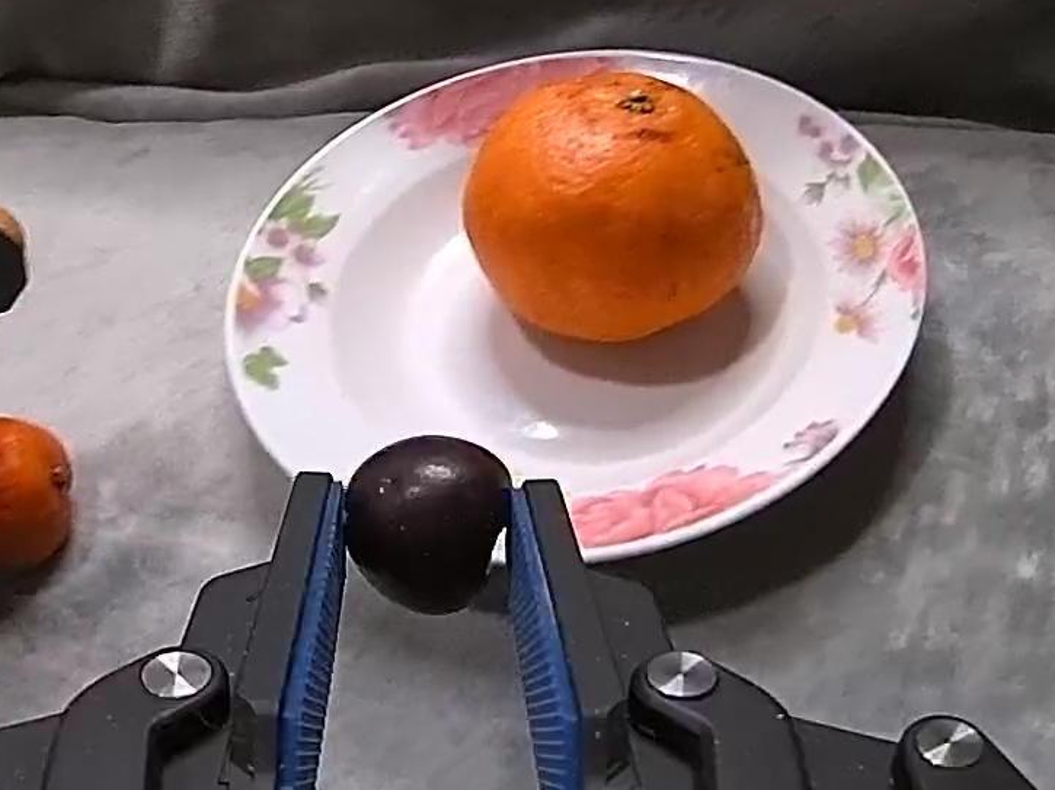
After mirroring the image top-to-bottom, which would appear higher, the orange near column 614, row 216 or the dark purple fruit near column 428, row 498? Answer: the dark purple fruit
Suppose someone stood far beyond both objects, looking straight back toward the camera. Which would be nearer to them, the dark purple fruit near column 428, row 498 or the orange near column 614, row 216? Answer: the orange
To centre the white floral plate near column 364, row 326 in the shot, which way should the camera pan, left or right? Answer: left
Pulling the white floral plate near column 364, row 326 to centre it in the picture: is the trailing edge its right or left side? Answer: left
